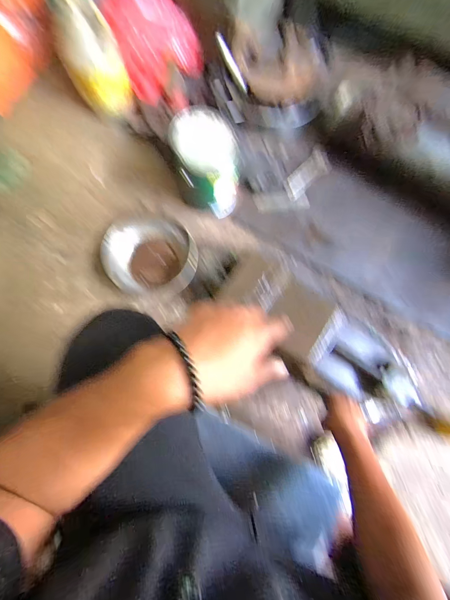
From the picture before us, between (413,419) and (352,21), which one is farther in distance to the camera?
(352,21)

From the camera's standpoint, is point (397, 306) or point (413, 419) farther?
point (397, 306)

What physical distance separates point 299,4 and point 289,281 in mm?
1083

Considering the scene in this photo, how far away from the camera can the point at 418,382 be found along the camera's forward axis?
2.474ft

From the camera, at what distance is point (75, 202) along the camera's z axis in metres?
0.85

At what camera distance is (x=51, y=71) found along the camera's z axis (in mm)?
877

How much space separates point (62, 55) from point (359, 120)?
89.8cm

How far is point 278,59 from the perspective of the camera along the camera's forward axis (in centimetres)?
83.2

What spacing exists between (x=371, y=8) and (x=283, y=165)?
572mm

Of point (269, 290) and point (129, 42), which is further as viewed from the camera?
point (129, 42)

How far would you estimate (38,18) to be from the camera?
0.84 metres

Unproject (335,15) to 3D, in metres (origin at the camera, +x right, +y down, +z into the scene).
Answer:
(0.392, -1.011, 0.932)

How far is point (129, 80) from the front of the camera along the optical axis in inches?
32.75

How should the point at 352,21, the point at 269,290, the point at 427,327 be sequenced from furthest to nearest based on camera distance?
the point at 352,21, the point at 427,327, the point at 269,290

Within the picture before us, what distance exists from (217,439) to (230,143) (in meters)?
0.73

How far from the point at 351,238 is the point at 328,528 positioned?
916mm

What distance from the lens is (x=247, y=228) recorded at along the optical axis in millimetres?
825

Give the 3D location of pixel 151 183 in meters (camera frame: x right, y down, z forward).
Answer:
(-0.238, -0.377, 0.850)

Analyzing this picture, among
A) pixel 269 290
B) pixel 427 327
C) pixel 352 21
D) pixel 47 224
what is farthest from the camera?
pixel 352 21

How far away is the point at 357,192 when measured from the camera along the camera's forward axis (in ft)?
3.21

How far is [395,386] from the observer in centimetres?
63.8

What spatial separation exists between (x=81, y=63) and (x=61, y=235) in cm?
48.2

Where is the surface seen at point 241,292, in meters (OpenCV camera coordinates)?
(0.041, -0.019, 0.649)
